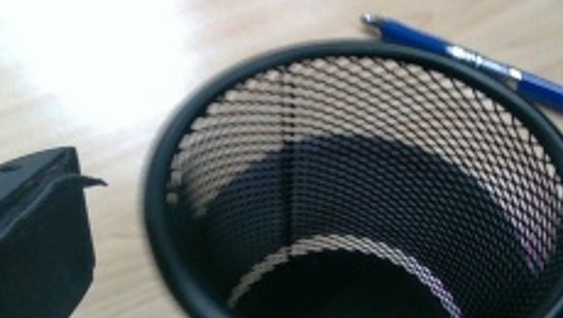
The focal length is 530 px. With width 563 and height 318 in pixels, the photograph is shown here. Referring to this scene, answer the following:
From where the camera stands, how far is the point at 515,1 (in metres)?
0.332

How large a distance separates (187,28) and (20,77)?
0.093 metres

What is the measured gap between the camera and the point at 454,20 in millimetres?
318

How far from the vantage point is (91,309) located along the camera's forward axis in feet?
0.639

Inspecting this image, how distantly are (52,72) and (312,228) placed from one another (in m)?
0.191

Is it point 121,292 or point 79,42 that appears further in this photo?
point 79,42

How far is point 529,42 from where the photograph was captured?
0.300m

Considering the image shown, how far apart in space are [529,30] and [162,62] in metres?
0.215

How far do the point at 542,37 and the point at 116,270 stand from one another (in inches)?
10.39

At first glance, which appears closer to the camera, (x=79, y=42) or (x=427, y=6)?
(x=79, y=42)

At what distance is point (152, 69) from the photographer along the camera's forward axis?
29.1 centimetres

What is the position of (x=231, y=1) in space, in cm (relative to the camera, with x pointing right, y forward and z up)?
(-3.0, 33.6, 9.8)

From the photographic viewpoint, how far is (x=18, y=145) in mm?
254

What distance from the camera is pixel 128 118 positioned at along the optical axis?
0.264 metres

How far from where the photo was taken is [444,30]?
31.1 centimetres

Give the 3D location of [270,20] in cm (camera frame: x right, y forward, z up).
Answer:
(-0.6, 32.1, 8.3)
